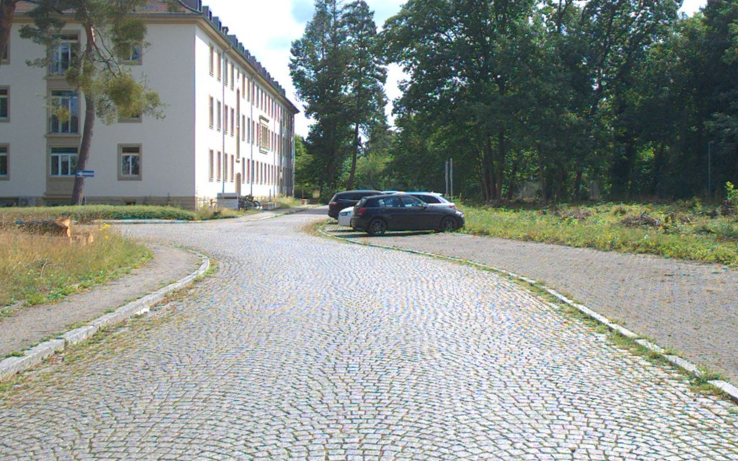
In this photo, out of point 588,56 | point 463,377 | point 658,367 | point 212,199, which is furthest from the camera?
point 588,56

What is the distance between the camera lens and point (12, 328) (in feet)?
32.9

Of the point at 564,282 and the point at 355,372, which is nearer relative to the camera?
the point at 355,372

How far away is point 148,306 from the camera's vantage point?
1263 cm

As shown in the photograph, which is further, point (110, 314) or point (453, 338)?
point (110, 314)

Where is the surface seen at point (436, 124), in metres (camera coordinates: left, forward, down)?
(-5.79, 76.02, -8.73)

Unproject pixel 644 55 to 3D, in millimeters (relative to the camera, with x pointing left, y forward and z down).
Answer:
(-23489, 74299, -14245)

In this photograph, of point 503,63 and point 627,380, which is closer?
point 627,380

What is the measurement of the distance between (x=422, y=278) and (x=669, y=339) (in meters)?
6.80

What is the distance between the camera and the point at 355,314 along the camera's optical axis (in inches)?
442

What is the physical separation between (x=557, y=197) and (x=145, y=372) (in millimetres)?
69943

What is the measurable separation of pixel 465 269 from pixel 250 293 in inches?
229

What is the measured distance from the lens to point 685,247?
21042 millimetres

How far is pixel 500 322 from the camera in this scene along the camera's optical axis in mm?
10735

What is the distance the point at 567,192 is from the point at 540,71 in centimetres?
1361

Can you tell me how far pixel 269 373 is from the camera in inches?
294

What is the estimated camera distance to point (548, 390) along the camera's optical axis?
6.98 m

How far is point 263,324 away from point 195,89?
48.0 m

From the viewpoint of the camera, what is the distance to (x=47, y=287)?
1272cm

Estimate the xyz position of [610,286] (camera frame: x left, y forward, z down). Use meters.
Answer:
(-4.07, 14.89, 0.90)

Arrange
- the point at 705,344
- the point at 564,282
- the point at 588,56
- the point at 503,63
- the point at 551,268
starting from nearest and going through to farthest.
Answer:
the point at 705,344
the point at 564,282
the point at 551,268
the point at 503,63
the point at 588,56

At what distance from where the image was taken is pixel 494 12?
258 feet

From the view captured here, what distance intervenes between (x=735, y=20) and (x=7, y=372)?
75.8 meters
